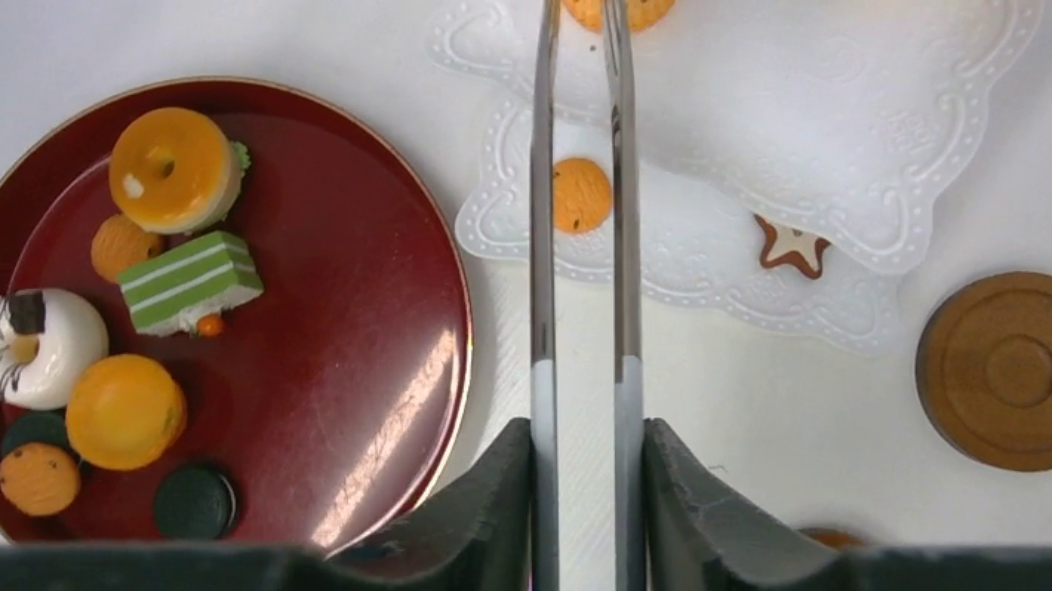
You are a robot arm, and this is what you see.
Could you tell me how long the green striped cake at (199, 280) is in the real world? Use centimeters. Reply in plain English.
Physically, the green striped cake at (199, 280) is about 6.9 centimeters in length.
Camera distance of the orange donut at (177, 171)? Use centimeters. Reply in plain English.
The orange donut at (177, 171) has a depth from the camera of 34.5 centimeters.
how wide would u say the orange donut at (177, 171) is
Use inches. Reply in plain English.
Side to side, the width of the orange donut at (177, 171) is about 2.8 inches.
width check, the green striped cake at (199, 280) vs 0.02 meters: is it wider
yes
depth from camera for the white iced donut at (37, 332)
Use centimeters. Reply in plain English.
The white iced donut at (37, 332) appears at a camera distance of 34.1 centimeters.
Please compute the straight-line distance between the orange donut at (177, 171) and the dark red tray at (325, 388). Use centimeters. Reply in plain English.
Measured in 3D, the distance from the orange donut at (177, 171) to the dark red tray at (325, 388) is 14.1 centimeters.
